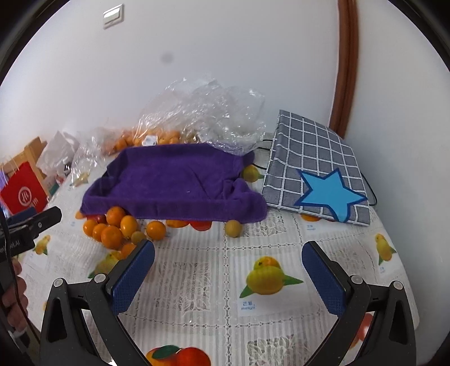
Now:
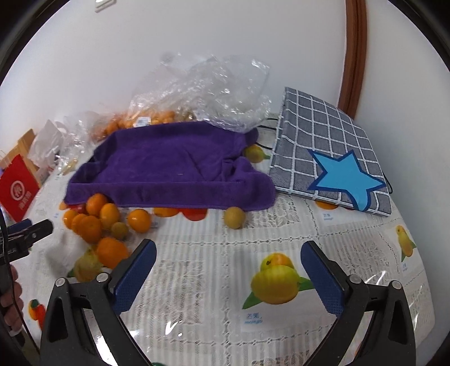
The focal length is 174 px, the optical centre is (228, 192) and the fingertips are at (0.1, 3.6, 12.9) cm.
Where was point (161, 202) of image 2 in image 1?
[172, 215]
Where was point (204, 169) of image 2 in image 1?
[208, 188]
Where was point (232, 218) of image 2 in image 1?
[231, 229]
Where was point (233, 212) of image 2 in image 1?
[232, 224]
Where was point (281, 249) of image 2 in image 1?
[270, 253]
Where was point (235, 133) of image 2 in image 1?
[234, 156]
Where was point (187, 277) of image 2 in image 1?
[196, 274]
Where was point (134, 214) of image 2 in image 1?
[152, 225]
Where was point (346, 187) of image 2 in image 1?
[328, 202]
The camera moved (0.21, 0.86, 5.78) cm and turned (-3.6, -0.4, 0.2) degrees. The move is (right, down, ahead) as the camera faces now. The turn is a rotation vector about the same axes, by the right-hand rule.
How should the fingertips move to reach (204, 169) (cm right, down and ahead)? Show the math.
Match in image 1: (208, 188)
Lens distortion: small
Without the rotation = (208, 188) rotated by (3.6, 0.4, -0.2) degrees = (209, 177)
Shift in y = 177 - 169 = 8 px, too small to triangulate
Depth by eye ~ 29.3 cm
Right of the camera = (x - centre x) * depth / focal length = (204 - 228) * 29.3 / 174 = -4.0 cm
Down from the camera = (y - centre y) * depth / focal length = (169 - 192) * 29.3 / 174 = -3.9 cm
From the fingertips = (right, down, depth) - fingertips = (-4.0, -3.9, 29.3) - (0.1, 3.6, 12.9) = (-4.1, -7.5, 16.4) cm
Is that point where the fingertips would close? no
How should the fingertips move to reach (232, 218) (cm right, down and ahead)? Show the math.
Match in image 1: (231, 229)
Lens distortion: small
Without the rotation = (231, 229) rotated by (3.6, 0.4, -0.2) degrees = (232, 218)
Shift in x = 232 - 232 = 0 px, too small to triangulate
Depth by eye ~ 20.9 cm
Right of the camera ~ 0.5 cm
Down from the camera ~ 3.3 cm
From the fingertips = (right, down, depth) - fingertips = (0.5, 3.3, 20.9) - (0.1, 3.6, 12.9) = (0.4, -0.3, 8.0) cm
Is that point where the fingertips would close? no
